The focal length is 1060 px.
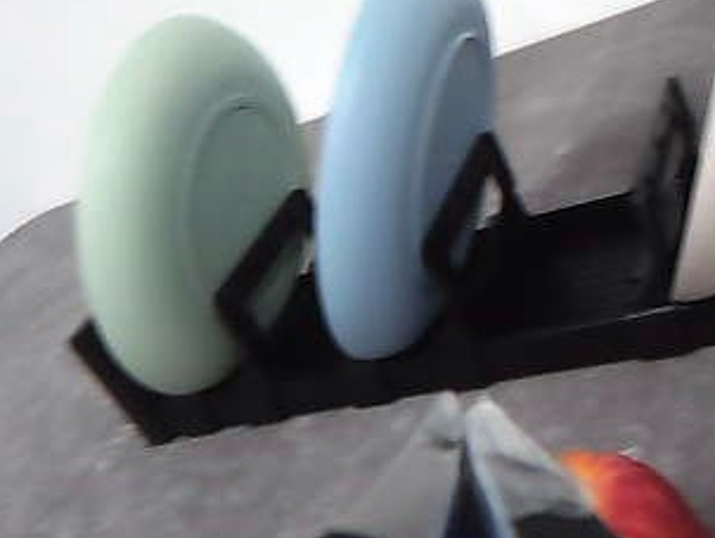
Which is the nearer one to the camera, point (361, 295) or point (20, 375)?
point (361, 295)

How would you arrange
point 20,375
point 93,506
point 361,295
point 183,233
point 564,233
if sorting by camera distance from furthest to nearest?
point 20,375, point 93,506, point 564,233, point 183,233, point 361,295

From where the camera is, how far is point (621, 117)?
64.6 centimetres

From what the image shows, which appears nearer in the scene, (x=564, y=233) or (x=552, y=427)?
(x=552, y=427)

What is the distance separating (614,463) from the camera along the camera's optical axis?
31.7 centimetres

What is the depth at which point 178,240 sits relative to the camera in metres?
0.507

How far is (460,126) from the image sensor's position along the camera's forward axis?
1.634ft

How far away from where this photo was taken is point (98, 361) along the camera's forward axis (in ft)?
1.919

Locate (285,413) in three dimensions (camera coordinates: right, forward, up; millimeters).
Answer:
(-37, 565, -75)

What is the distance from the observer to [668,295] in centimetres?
43.9

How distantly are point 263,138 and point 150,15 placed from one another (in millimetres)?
428

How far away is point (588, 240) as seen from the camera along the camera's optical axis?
54.2 centimetres

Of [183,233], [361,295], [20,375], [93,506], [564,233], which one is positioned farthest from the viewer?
[20,375]

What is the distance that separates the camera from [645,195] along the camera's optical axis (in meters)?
0.425

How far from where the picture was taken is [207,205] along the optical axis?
52.9 cm

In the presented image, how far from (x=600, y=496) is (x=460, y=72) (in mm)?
232

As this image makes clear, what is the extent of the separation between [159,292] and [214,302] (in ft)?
0.118

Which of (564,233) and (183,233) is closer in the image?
(183,233)

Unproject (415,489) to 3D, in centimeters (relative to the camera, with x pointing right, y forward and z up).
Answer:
(0.6, 10.6, -2.2)

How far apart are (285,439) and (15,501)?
19.3cm

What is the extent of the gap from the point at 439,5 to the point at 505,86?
1.154ft

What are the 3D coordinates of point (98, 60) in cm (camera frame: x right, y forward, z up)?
(-23.4, 99.6, 19.0)

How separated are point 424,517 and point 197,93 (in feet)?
1.389
